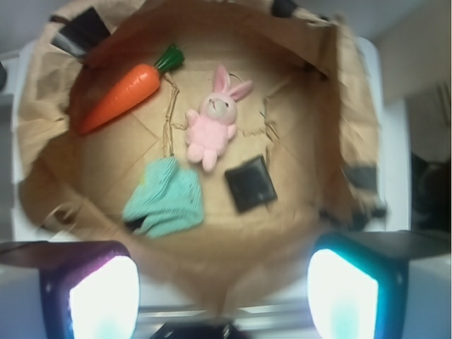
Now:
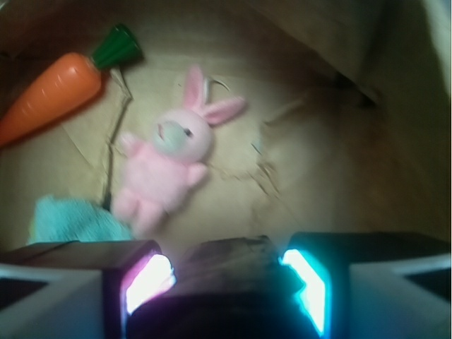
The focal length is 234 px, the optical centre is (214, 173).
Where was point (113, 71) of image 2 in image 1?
[166, 74]
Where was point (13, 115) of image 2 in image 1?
[103, 109]
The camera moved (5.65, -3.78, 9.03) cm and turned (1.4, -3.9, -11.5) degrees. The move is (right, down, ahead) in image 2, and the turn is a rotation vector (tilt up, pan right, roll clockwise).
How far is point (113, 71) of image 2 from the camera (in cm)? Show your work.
In image 1: (166, 74)
Lens distortion: small
Without the rotation = (166, 74) rotated by (-1.4, 3.9, 11.5) degrees = (202, 76)
Parallax in x = 202 − 113 = 89 px
Pixels from centre = 202 − 214 = -12 px
Depth = (focal length × move right − pixels from centre × move ahead) / parallax = (234 × 5.65 − (-12) × 9.03) / 89 = (1322.1 − (-108.36)) / 89 = 1430.46 / 89 = 16.1 cm
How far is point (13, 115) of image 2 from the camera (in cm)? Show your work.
In image 1: (103, 109)
Lens distortion: too large to triangulate
Depth ≈ 14.7 cm
